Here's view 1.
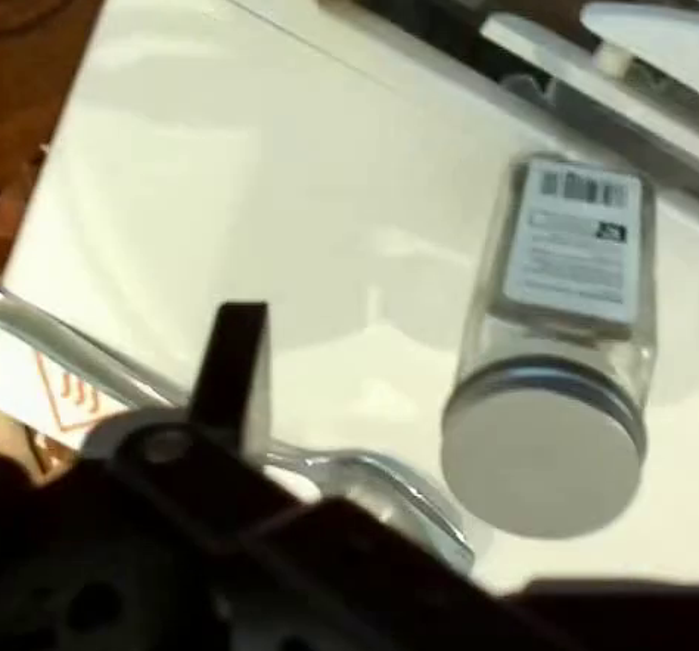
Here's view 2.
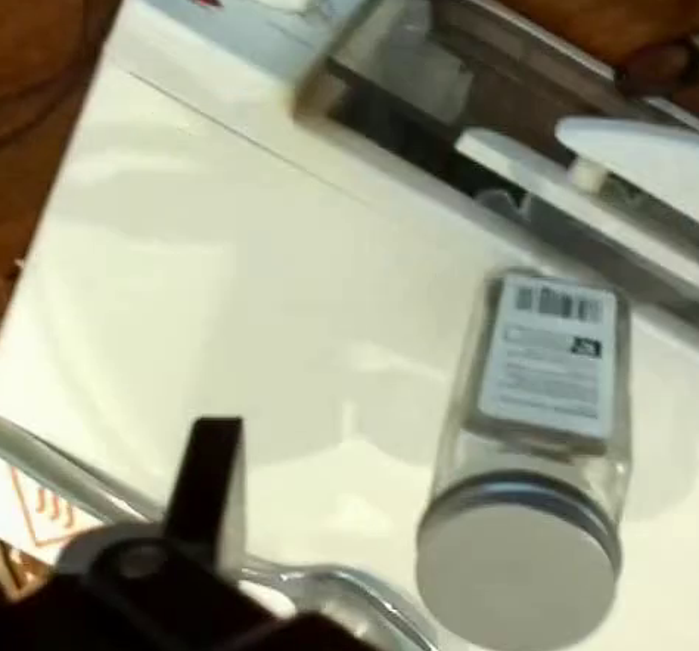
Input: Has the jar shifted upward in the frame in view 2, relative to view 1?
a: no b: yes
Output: a
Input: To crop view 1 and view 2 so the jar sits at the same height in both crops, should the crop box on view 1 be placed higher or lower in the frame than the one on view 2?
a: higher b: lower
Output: a
